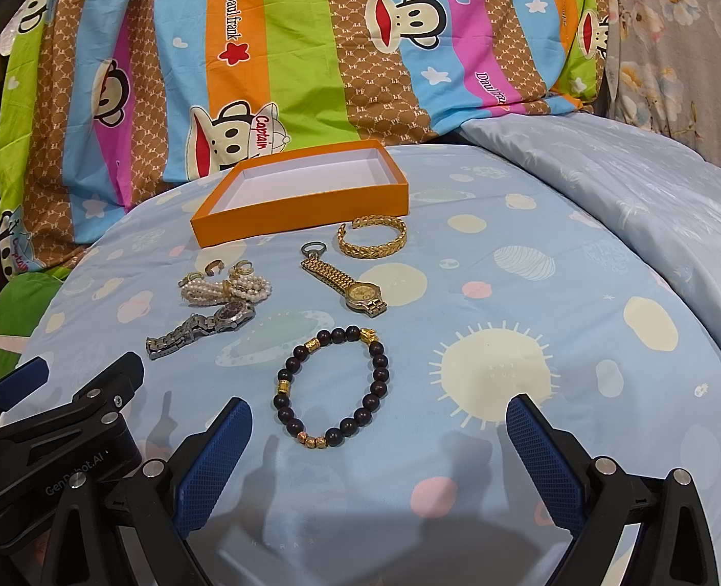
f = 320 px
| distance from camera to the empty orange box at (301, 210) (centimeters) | 27 |
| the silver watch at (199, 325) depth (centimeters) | 19 |
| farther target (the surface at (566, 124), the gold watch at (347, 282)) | surface at (566, 124) |
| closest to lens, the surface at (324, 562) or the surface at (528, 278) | surface at (324, 562) |
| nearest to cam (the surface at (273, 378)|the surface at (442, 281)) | surface at (273, 378) |
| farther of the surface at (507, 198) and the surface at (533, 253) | surface at (507, 198) |
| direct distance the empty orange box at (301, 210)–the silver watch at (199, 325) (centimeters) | 14 |
